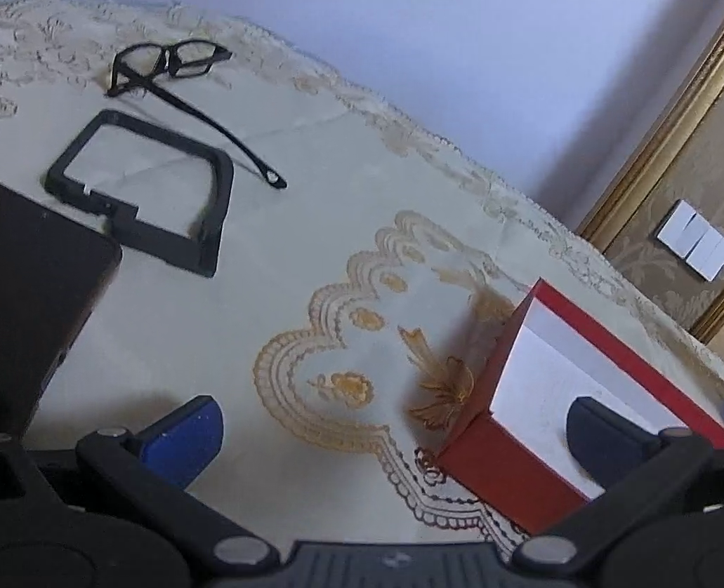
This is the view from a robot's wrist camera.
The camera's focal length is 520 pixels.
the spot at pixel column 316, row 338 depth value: 23.0 centimeters.
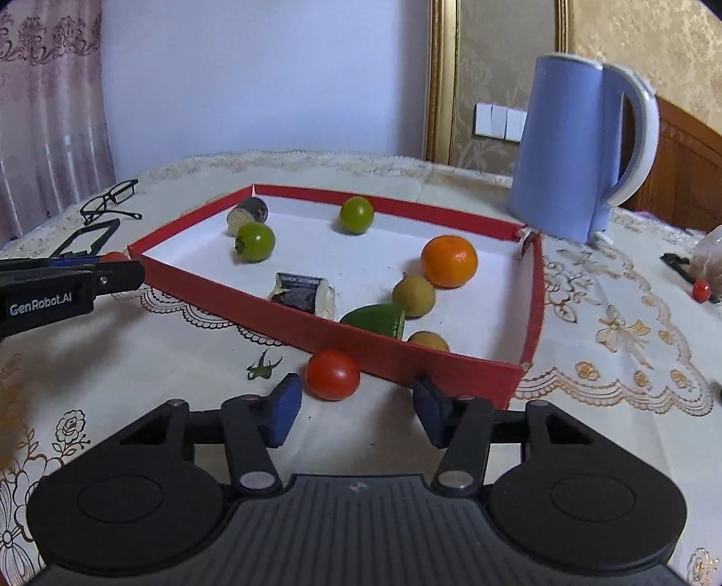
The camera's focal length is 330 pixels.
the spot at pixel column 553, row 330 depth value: 21.3 centimeters.
